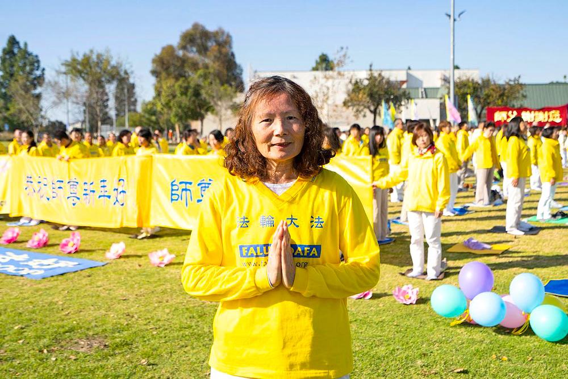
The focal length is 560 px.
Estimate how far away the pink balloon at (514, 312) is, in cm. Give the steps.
Edge pixels: (508, 295), (508, 328)
Physical size: about 31.1 cm
Size in the image = 328 - 295 = 33 px
Depth = focal length * physical size / size in the image = 560 * 31.1 / 33 = 527.8 cm
